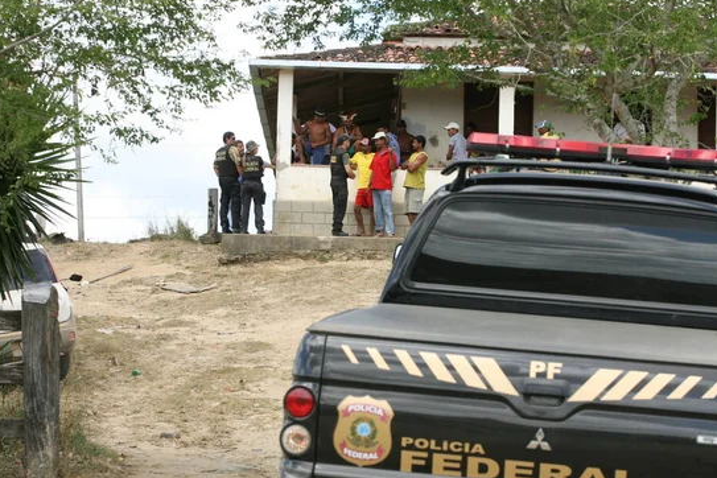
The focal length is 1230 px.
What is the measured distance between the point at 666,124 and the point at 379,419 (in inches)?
454

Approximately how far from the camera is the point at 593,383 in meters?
3.96

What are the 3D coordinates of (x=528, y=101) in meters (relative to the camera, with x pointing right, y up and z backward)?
(3.41, 2.76, -24.54)

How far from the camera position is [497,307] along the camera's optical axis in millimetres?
5145

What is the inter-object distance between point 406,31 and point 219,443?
11.0m

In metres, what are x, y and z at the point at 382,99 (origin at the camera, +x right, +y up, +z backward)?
(0.54, 3.19, -28.13)

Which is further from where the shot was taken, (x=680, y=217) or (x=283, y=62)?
(x=283, y=62)

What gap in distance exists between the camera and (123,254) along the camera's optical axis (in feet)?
82.5

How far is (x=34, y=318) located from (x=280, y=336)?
28.9 ft

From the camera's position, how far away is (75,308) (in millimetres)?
19050

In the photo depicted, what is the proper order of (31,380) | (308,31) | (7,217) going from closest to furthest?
(31,380) → (7,217) → (308,31)

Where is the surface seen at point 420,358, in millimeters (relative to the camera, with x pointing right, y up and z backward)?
(206, -397, -4078)

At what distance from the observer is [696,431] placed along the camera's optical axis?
3.91 meters

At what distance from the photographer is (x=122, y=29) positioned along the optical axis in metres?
11.1

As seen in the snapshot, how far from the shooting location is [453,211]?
5.31 meters

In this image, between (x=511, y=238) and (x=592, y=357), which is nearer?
(x=592, y=357)

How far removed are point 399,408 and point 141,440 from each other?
661cm

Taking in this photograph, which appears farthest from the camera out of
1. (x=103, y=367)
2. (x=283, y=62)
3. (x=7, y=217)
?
(x=283, y=62)

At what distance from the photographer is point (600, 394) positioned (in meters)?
3.95

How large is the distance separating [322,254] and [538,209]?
51.0 feet

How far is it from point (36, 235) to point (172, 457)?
2.04 m

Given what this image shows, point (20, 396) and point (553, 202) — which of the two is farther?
point (20, 396)

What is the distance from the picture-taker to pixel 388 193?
2072cm
